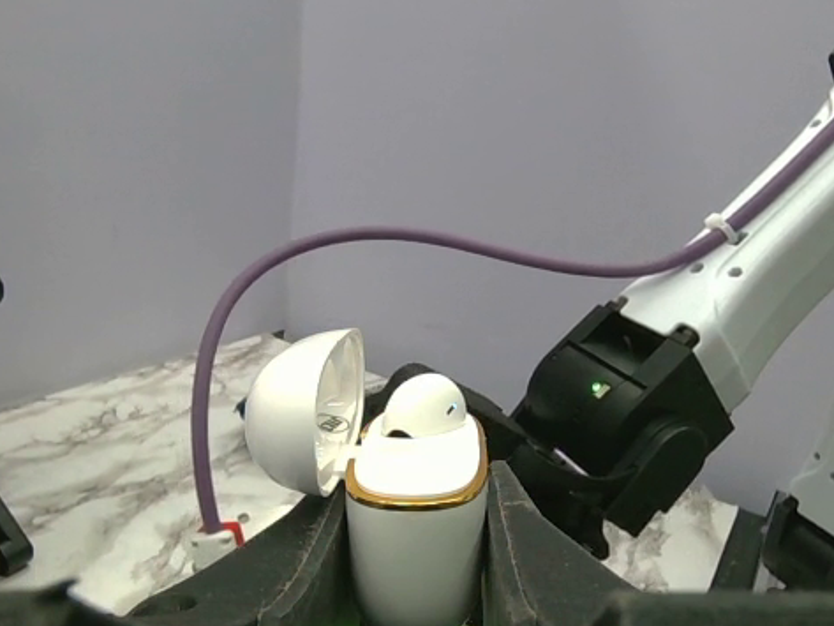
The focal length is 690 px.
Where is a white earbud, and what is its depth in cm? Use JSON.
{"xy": [427, 402], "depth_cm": 12.8}
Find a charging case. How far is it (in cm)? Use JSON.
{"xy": [417, 491], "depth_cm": 10.7}
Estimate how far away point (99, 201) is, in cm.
76.1
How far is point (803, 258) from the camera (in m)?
0.300
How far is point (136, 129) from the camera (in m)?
0.770
